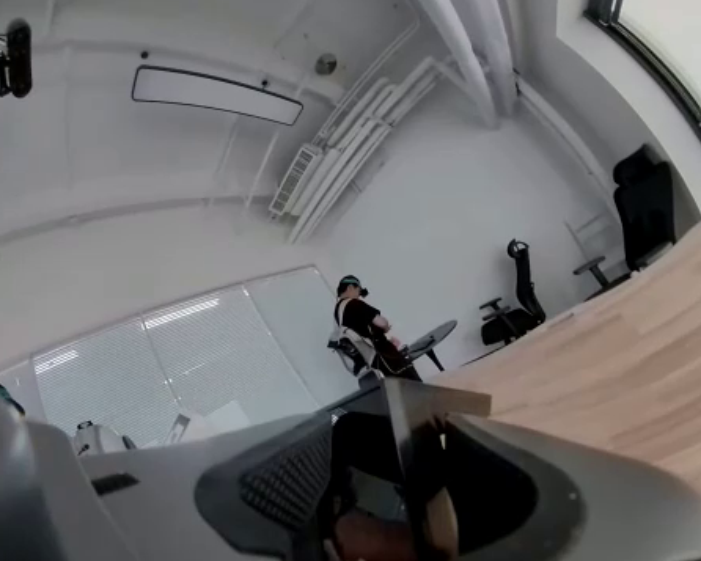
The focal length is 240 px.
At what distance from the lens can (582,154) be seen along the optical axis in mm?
1146

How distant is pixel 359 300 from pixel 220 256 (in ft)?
5.836

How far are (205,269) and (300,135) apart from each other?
1.846m

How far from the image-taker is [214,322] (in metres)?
2.208

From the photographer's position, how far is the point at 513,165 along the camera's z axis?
6.015ft

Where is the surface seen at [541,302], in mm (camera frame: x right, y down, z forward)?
(1820, 187, 1845)

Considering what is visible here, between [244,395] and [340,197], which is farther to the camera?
[340,197]

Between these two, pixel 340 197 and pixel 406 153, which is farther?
pixel 340 197

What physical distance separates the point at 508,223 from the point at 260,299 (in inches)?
105.87

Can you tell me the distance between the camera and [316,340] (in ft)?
8.774

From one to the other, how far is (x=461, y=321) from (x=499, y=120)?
2.113m

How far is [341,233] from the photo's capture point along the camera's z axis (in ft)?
10.540

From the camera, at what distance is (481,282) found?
86.45 inches

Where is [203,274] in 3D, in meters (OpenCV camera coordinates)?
(-1.579, -0.084, 2.412)

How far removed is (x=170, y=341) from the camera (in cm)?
189.2

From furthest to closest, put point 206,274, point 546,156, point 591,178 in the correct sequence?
point 206,274 > point 546,156 > point 591,178

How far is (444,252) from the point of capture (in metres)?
2.400
